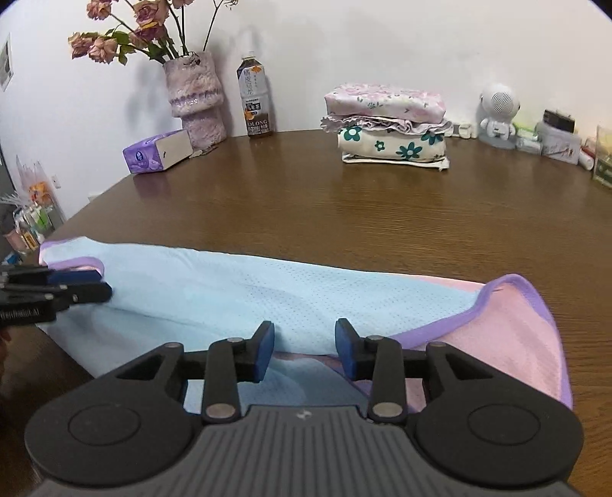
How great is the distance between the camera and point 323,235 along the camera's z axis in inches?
10.13

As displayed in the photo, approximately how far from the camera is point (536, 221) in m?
0.234

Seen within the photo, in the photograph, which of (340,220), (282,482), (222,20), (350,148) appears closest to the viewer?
(282,482)

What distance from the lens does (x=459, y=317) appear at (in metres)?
0.159

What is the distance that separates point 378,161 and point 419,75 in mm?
290

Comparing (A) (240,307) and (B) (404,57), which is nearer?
(A) (240,307)

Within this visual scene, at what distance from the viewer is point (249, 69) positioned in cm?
50.4

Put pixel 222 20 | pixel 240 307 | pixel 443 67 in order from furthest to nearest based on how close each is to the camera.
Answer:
pixel 222 20, pixel 443 67, pixel 240 307

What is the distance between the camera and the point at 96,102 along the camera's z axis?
2.421 feet

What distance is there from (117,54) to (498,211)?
0.760 m

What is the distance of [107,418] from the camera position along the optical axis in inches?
1.70

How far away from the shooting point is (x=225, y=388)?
6.5 centimetres

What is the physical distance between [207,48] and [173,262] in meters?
0.631

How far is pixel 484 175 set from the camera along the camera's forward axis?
0.331m

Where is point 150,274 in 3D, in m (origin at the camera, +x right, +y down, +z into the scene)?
(-0.141, 0.015, 0.234)

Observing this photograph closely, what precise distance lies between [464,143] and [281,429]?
0.568 metres

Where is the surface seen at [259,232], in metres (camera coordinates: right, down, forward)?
(-0.045, -0.025, 0.275)

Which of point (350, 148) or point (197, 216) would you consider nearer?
point (197, 216)

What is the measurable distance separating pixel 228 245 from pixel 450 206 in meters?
0.231

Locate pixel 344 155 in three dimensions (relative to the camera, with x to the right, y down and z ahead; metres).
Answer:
(0.056, -0.149, 0.394)

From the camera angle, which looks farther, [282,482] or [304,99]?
[304,99]

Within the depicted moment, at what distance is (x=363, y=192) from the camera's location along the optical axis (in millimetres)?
318

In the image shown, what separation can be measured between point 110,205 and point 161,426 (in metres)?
0.527
